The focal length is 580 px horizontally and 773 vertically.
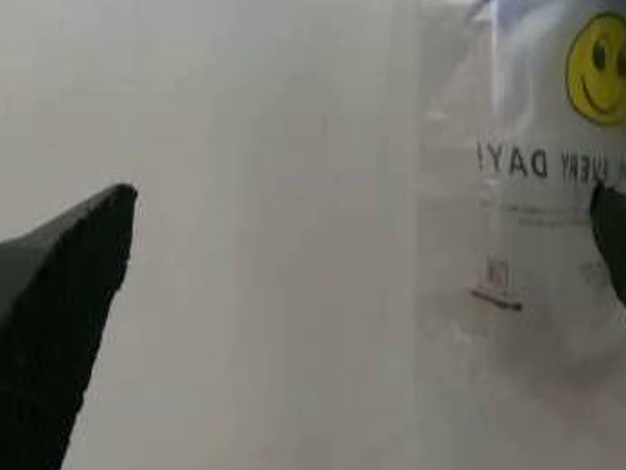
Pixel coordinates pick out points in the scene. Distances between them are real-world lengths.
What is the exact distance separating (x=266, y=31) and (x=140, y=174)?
14.5cm

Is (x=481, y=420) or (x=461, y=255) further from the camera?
(x=481, y=420)

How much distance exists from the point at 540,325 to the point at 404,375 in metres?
0.14

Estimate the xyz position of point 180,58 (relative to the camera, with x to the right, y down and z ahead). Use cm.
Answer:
(-10.9, -10.9, 47.8)

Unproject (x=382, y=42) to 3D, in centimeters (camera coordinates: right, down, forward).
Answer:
(5.7, -11.7, 46.7)

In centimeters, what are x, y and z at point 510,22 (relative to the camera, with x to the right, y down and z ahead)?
(13.5, -10.9, 39.5)

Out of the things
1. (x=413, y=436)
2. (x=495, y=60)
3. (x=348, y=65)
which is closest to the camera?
(x=495, y=60)

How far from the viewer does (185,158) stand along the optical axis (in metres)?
0.50

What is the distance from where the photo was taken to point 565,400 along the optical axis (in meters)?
0.55

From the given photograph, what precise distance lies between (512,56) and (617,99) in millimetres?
89

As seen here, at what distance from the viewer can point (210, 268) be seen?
1.732 ft

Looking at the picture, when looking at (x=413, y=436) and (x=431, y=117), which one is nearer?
(x=431, y=117)

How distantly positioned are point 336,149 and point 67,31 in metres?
0.23

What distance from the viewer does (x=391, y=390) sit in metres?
0.55

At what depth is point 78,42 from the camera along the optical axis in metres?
0.48

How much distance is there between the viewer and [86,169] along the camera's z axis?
0.51 m

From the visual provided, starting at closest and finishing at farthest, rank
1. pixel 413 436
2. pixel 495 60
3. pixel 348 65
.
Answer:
pixel 495 60 → pixel 348 65 → pixel 413 436

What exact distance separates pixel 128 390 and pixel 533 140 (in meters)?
0.40

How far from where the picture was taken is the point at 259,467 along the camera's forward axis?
22.98 inches

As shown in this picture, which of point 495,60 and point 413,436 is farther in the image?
point 413,436

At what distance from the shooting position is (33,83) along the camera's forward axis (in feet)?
1.61

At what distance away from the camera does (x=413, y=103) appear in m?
0.48

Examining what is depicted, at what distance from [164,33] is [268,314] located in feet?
0.68
